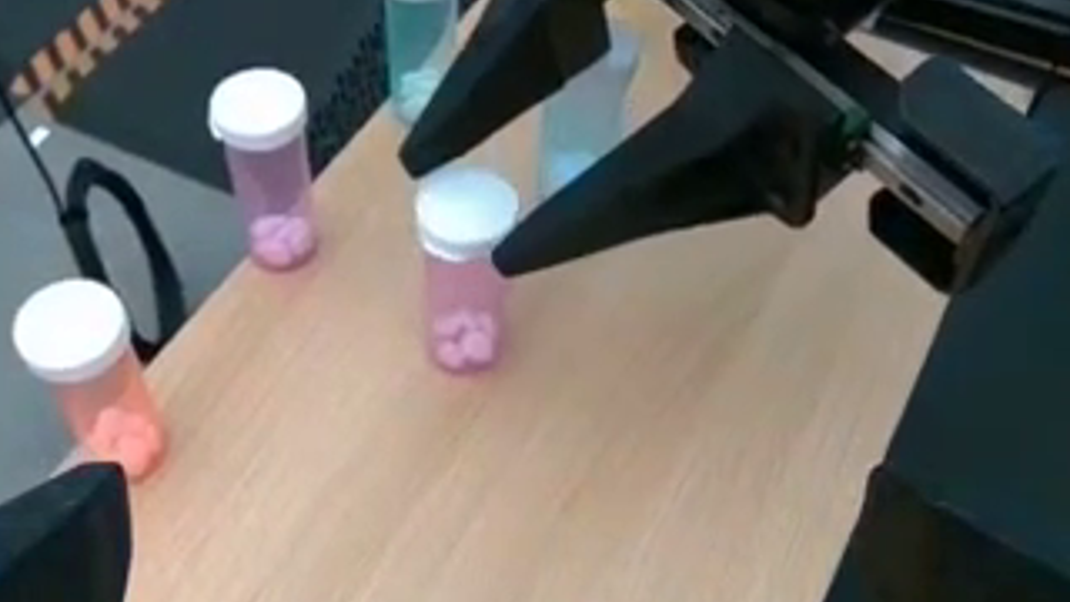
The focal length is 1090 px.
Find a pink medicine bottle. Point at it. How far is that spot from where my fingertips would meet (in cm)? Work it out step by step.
Where the fingertips would meet: pixel (493, 530), depth ≈ 11.0 cm
Pink medicine bottle: pixel (68, 326), depth ≈ 25.5 cm
Forward = object depth - fingertip depth = 25.5 - 11.0 = 14.5 cm
Right of the fingertips ≈ -8.7 cm
Down from the fingertips ≈ -2.3 cm
Straight-line distance = sqrt(forward^2 + right^2 + down^2) = sqrt(14.5^2 + (-8.7)^2 + (-2.3)^2) = 17.1 cm
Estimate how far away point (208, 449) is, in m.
0.305
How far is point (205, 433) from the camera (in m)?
0.308
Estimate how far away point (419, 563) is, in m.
0.282
